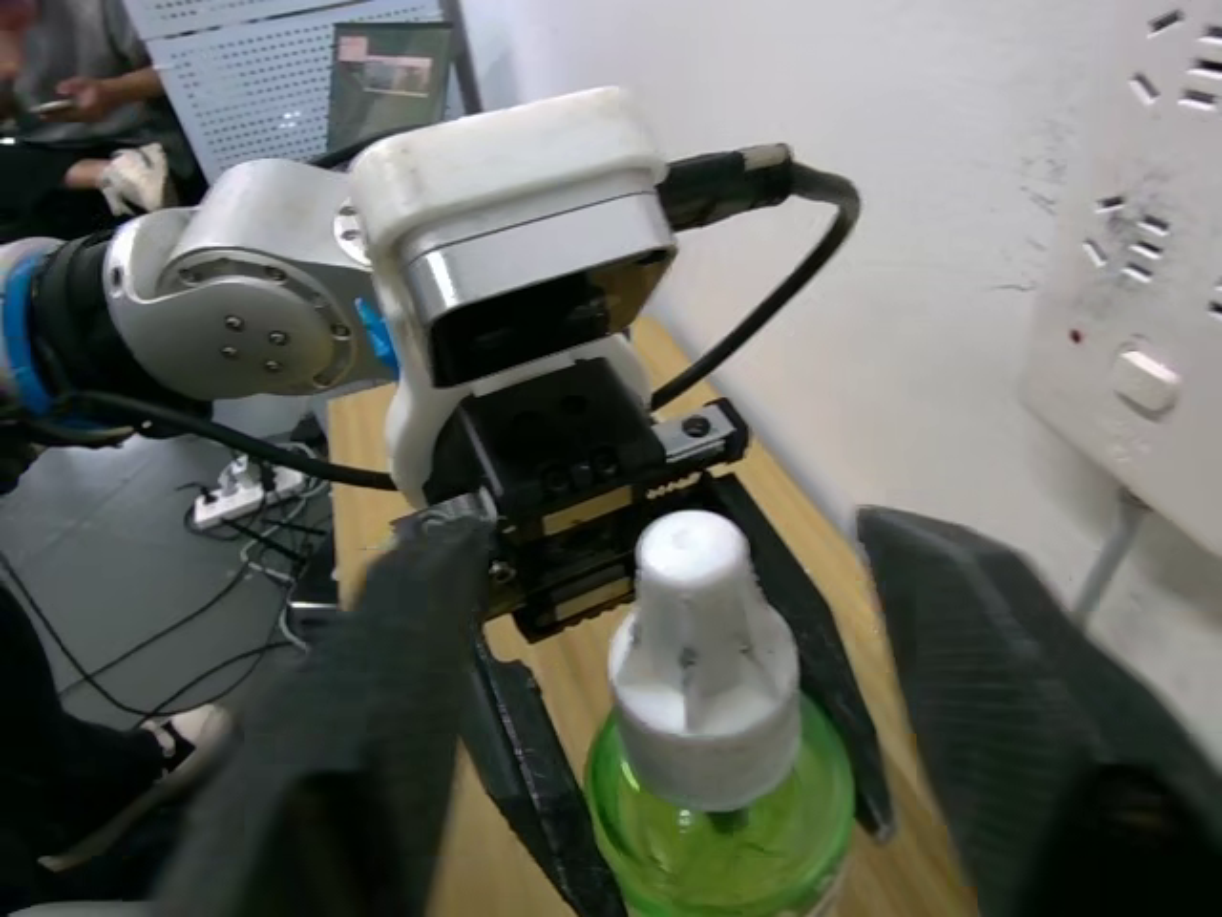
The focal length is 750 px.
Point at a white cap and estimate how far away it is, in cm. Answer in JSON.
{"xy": [701, 663], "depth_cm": 8.8}
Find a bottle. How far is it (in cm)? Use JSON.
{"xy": [718, 778], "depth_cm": 9.6}
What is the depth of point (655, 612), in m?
0.085
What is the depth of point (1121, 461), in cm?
20.0
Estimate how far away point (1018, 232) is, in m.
0.250
